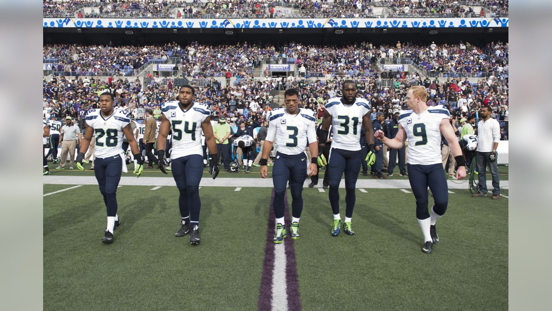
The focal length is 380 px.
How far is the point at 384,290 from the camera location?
10.8 ft

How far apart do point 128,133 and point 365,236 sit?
11.5 feet

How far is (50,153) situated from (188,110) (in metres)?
11.5

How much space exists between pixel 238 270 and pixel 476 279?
2277 millimetres

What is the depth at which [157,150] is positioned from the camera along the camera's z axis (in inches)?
196

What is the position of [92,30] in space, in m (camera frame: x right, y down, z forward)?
(-17.96, -12.20, 37.22)

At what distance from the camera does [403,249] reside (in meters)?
4.52

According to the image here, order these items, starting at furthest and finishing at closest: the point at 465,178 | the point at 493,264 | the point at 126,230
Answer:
the point at 465,178 → the point at 126,230 → the point at 493,264

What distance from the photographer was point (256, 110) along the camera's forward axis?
68.9ft

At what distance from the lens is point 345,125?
16.8ft

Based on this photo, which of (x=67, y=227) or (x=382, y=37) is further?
(x=382, y=37)

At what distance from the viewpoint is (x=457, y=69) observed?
1172 inches

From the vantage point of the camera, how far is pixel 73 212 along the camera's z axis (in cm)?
635

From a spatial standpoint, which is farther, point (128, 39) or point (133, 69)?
point (128, 39)

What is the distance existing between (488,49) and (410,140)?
119ft

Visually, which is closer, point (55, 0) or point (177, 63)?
point (177, 63)

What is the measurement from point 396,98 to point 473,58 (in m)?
13.6

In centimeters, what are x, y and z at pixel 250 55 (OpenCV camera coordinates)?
(-222, -869, 3288)

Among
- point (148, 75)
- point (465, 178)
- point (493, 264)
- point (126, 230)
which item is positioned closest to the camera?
point (493, 264)

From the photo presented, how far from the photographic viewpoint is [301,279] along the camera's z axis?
141 inches

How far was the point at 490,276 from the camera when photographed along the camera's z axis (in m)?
3.68

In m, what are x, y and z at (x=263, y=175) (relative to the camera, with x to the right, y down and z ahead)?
(-0.16, 0.26, 5.00)

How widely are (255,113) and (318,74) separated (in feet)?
41.6
